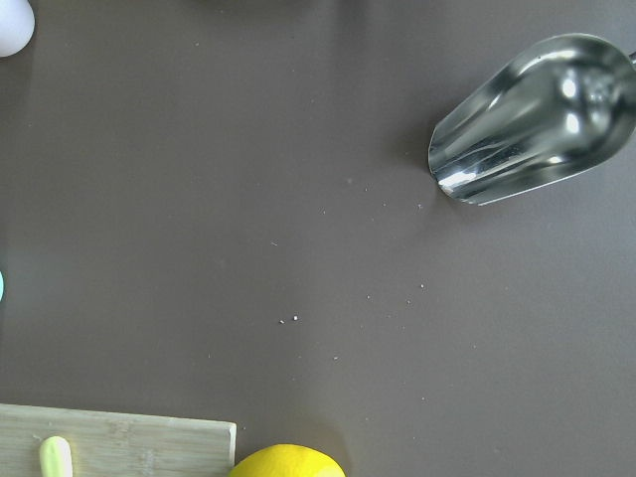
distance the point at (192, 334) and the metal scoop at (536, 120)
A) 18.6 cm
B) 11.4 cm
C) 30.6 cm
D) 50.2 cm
C
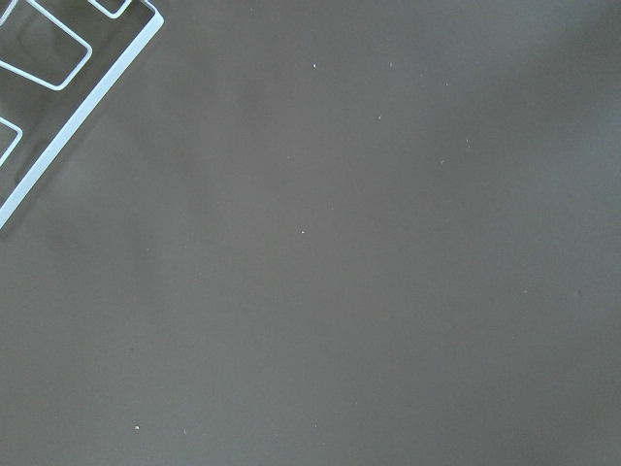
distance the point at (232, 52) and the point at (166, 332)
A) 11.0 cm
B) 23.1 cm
B
